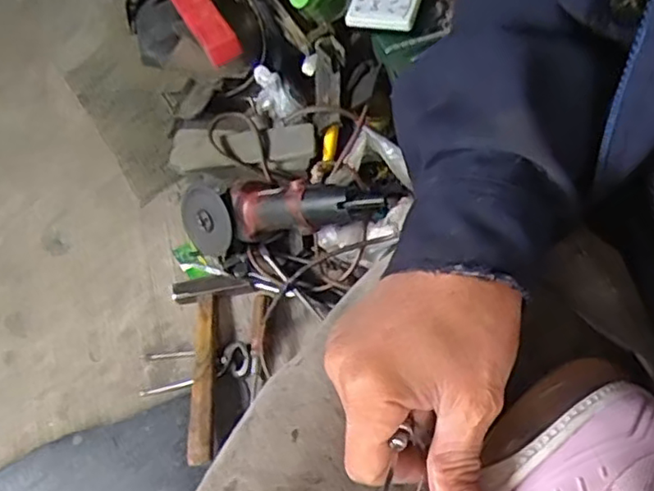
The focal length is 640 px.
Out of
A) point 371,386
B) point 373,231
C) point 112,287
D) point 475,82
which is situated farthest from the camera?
point 112,287

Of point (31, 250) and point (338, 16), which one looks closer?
point (338, 16)

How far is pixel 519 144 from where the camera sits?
28.3 centimetres

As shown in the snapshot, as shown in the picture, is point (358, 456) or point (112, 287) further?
point (112, 287)

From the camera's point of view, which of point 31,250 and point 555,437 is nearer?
point 555,437

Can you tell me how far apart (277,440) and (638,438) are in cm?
17.3

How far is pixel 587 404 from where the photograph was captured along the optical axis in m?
0.280

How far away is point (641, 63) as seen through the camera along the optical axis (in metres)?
0.235

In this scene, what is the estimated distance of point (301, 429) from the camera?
319 mm

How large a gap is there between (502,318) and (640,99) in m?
0.100

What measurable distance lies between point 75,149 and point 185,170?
0.195m

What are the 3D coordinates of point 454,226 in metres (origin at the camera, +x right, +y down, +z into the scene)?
(0.058, -0.008, 0.285)

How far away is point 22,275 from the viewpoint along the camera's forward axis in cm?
87.9

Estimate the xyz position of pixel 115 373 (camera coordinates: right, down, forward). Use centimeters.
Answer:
(-26.8, 16.5, 81.3)

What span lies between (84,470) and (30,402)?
0.401 feet

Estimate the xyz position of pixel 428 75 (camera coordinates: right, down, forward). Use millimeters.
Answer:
(51, -82, 325)

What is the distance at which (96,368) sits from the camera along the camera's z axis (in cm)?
82.0

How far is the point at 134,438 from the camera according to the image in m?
0.757

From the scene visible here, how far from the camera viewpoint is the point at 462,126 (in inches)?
11.66

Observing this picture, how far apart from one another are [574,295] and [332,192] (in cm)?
42.8

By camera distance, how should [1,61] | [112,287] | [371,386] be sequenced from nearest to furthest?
[371,386] → [112,287] → [1,61]

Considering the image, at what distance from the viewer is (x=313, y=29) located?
0.805m

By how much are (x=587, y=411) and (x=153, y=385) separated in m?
0.629
